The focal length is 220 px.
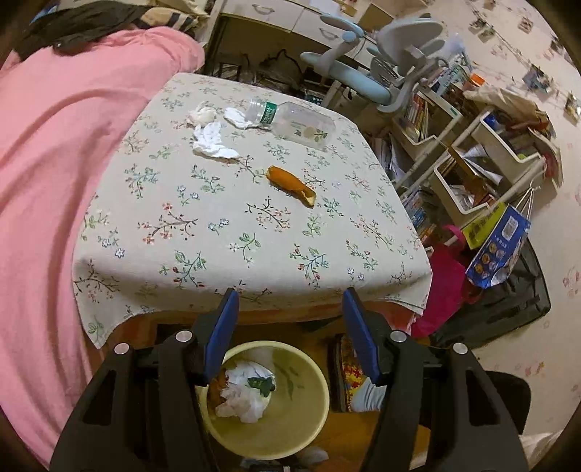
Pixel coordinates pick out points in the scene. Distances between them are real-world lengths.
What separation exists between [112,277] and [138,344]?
8.65 inches

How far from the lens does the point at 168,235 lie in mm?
186

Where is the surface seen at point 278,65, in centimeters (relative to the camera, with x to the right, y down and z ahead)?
(-7.7, -127.7, 132.7)

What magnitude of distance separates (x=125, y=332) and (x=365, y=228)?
0.384 m

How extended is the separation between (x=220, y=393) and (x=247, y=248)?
0.425 meters

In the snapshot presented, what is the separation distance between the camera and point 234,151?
0.911ft

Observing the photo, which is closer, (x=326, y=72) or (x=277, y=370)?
(x=277, y=370)

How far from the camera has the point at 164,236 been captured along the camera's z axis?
183 mm

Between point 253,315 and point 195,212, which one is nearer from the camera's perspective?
point 195,212

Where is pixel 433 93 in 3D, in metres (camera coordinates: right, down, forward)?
(0.688, -0.677, 0.737)

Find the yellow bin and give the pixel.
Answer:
(309, 428)

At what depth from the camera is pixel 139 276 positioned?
6.35 inches

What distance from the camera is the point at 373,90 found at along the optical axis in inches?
26.59

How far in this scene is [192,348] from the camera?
6.9 centimetres

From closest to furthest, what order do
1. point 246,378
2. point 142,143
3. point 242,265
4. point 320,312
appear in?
point 242,265
point 142,143
point 320,312
point 246,378

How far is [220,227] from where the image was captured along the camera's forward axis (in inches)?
8.51

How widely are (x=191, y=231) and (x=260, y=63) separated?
174.2 centimetres

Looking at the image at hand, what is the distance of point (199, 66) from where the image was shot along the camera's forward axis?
0.523m
